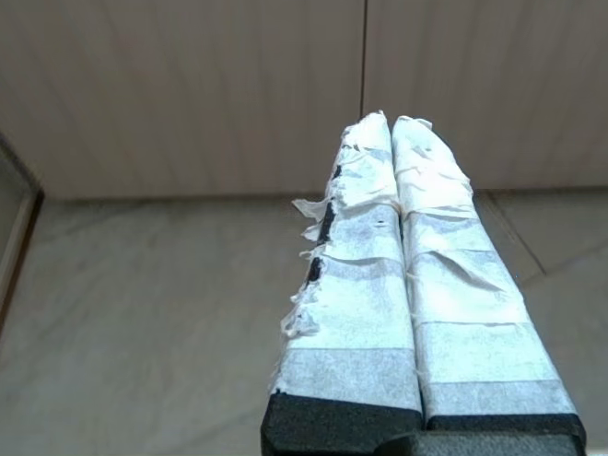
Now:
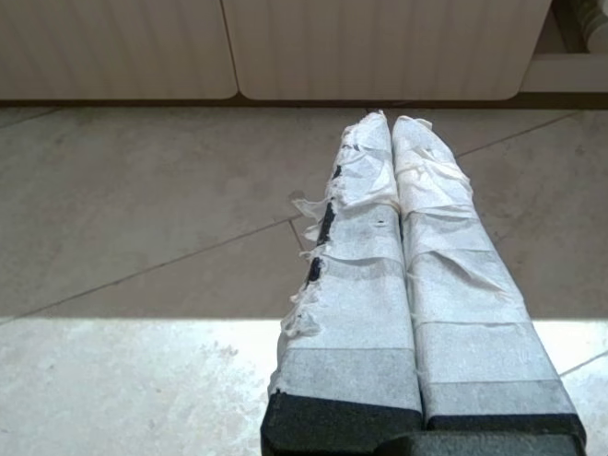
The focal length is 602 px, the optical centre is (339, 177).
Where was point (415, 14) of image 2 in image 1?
[577, 108]
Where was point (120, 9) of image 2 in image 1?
[243, 112]
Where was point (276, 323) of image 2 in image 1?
out of view
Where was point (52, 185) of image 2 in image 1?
[151, 298]
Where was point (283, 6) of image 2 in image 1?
[431, 105]
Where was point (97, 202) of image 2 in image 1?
[206, 317]
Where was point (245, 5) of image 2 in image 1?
[388, 105]
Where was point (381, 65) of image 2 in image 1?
[523, 157]
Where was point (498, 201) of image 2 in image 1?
out of view
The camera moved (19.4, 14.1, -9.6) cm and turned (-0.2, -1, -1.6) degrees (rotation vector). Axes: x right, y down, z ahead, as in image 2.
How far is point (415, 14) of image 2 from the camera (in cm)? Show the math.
In image 1: (577, 108)
Lens distortion: small
With the camera's turn undone = (577, 108) rotated by (0.2, 1, 1.6) degrees = (591, 112)
Shift in x = 591 - 415 = 176 px
Pixels from centre = 591 - 339 = 252 px
Depth = (focal length × move right - pixels from centre × move ahead) / shift = (602 × 19.4 - 252 × (-9.6)) / 176 = (11678.8 - (-2419.2)) / 176 = 14098 / 176 = 80.1 cm
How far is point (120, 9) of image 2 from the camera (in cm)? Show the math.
In image 1: (243, 112)
Lens distortion: small
With the camera's turn undone = (243, 112) rotated by (0.2, 1, 1.6) degrees = (256, 108)
Shift in x = 256 - 120 = 136 px
Pixels from centre = 256 - 339 = -83 px
Depth = (focal length × move right - pixels from centre × move ahead) / shift = (602 × 19.4 - (-83) × (-9.6)) / 136 = (11678.8 - 796.8) / 136 = 10882 / 136 = 80.0 cm
